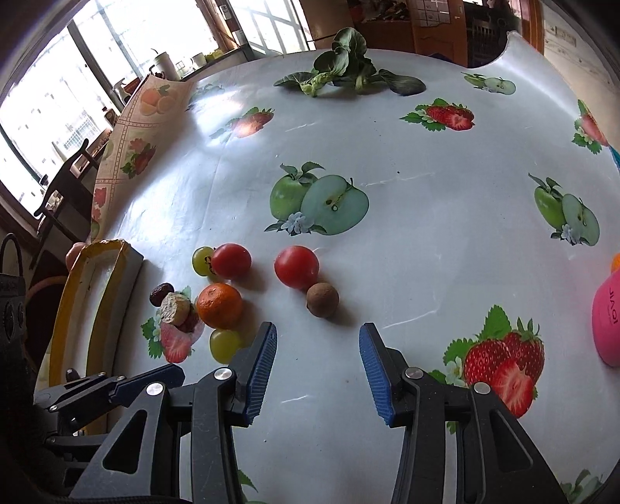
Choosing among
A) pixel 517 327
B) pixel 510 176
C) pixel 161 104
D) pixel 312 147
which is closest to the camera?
pixel 517 327

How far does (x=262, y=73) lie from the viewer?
313 mm

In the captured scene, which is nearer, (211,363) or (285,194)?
(211,363)

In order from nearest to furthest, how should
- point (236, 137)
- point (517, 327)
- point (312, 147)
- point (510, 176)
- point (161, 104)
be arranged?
point (517, 327) < point (510, 176) < point (312, 147) < point (236, 137) < point (161, 104)

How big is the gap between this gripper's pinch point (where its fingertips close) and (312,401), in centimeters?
4.7

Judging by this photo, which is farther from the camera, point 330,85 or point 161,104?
point 161,104

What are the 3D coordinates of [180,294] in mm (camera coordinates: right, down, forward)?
(-127, 26, 196)

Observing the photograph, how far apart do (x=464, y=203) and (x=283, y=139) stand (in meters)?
0.201

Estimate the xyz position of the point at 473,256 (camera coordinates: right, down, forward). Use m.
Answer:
(0.111, -0.007, 0.143)

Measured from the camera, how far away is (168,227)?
254mm

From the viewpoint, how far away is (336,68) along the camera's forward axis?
254 millimetres

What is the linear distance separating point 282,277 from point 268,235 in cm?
5.6

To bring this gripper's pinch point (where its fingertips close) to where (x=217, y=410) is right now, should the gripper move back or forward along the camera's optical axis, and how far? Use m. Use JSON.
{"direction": "back", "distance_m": 0.071}

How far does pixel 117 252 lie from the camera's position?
0.252m

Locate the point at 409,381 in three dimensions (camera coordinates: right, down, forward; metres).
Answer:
(0.033, 0.040, 0.073)

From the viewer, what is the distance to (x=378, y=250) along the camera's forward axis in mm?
169

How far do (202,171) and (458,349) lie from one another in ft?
1.059

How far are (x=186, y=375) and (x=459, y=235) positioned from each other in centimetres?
24.2

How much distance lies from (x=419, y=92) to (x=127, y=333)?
1.541 feet

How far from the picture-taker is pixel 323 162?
0.713 feet

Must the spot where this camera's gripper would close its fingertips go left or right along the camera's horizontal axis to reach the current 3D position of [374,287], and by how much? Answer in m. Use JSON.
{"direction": "right", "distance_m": 0.038}

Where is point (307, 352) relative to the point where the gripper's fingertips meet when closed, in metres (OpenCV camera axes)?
(-0.007, 0.019, 0.019)

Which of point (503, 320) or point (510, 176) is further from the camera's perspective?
point (510, 176)

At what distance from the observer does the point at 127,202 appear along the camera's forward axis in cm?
32.5

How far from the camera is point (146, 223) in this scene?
277 millimetres

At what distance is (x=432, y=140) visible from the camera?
0.648 ft

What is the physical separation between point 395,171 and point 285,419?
214mm
